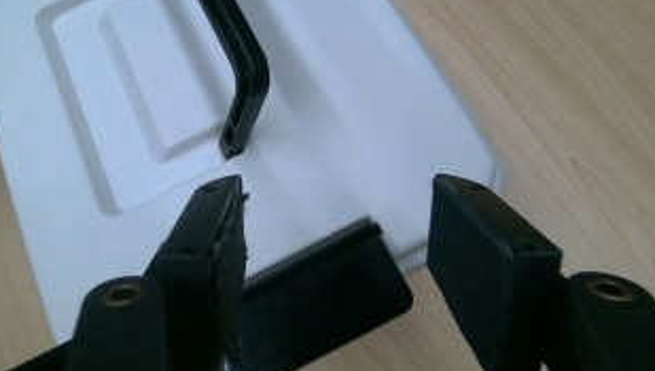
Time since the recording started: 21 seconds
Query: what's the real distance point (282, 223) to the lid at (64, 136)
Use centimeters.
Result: 9.9 centimetres
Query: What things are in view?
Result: A white plastic lid-like object, a black handle, a black latch-like piece, gripper fingers and a wooden surface
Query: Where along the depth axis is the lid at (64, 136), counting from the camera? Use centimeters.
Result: 18.2 centimetres
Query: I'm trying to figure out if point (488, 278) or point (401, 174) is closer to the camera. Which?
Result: Point (488, 278)
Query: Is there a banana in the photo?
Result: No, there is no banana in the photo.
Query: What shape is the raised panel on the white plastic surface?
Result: Roughly rectangular
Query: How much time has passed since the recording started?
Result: 21 seconds have passed since the recording started.
